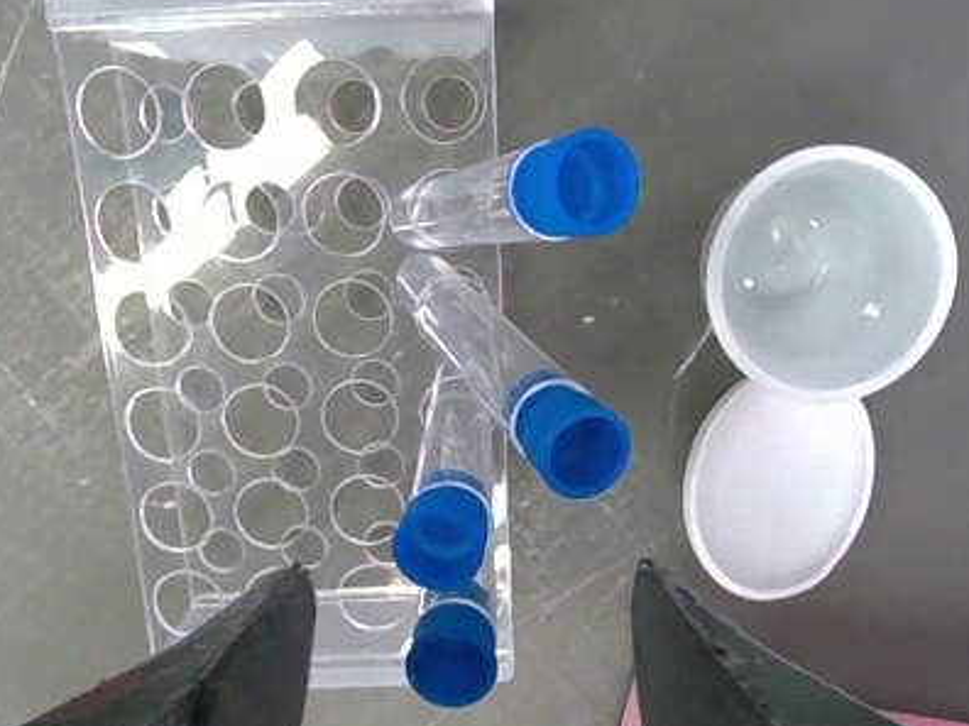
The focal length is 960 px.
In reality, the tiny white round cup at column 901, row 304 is 2 inches wide.
